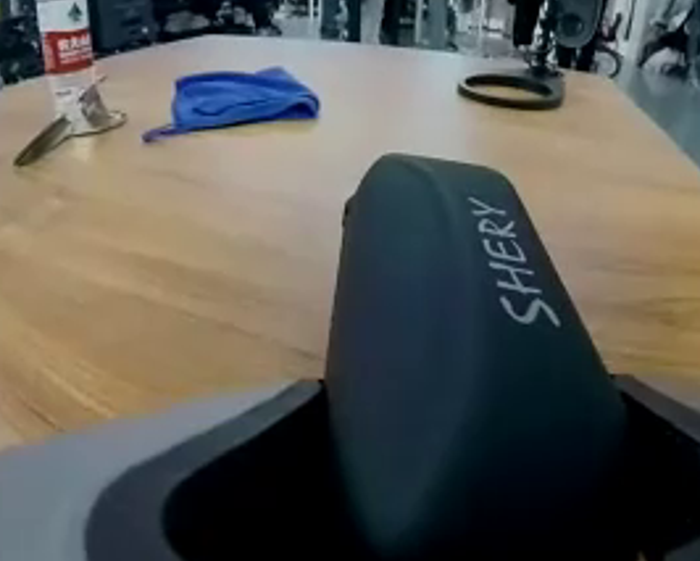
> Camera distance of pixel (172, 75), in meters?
0.560 m
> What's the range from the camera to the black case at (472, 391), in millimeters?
96 mm
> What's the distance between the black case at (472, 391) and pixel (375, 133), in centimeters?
29.5 cm
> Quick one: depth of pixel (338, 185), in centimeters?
26.5 cm
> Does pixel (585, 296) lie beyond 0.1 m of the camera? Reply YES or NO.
YES
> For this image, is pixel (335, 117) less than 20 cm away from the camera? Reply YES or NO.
NO
